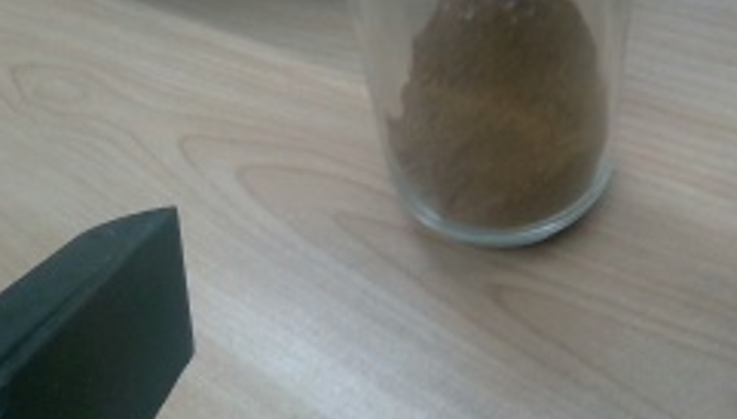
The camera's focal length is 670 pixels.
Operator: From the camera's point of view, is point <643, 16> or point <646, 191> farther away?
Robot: That would be point <643, 16>.
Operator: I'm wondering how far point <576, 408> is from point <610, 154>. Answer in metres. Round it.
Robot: 0.06 metres or so.
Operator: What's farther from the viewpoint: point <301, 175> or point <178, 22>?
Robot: Point <178, 22> is the farther one.
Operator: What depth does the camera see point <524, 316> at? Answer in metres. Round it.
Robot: About 0.15 metres.
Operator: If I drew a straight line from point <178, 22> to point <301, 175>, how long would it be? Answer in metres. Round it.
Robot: It's about 0.11 metres.
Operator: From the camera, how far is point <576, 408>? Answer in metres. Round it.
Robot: 0.13 metres or so.
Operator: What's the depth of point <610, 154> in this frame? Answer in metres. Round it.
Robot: The camera is 0.15 metres from point <610, 154>.
